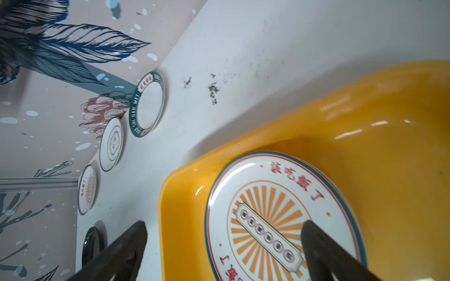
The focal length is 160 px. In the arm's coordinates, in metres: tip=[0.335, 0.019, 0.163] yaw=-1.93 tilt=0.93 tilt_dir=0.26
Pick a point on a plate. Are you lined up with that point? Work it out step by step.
Plate: pixel (271, 192)
Going straight down, the gripper lands at: (283, 204)
Offset right in the picture ≈ -0.014 m
Offset up in the picture ≈ 0.012 m
Picture right, in the arm's axes = (cos(yaw), sin(yaw)) = (cos(-1.93), sin(-1.93)) = (-0.352, -0.936)
Picture up, in the arm's axes = (-sin(yaw), cos(yaw)) = (0.936, -0.352)
Move = offset right × picture right + offset up × picture up = -0.014 × (-0.352, -0.936) + 0.012 × (0.936, -0.352) = (0.016, 0.009) m
New position = tip + move = (0.335, 0.019) + (0.016, 0.009) = (0.351, 0.028) m
Length of the move = √(0.016² + 0.009²) = 0.018 m
Lined up (within 0.02 m)? 0.018 < 0.02, so yes
